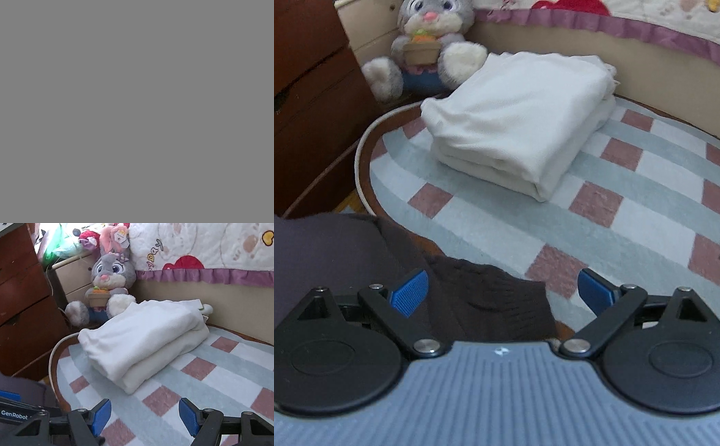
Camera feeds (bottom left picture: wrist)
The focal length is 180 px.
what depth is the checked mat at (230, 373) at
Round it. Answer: 38 centimetres
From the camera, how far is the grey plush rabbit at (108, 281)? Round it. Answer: 74 centimetres
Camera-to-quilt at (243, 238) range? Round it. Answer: 35 centimetres
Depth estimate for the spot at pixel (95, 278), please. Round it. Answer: 77 centimetres
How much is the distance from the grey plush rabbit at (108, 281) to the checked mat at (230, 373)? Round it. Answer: 59 centimetres
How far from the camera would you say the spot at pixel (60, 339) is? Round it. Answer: 65 centimetres
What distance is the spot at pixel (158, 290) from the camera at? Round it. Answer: 76 centimetres
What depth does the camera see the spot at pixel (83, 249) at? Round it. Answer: 80 centimetres
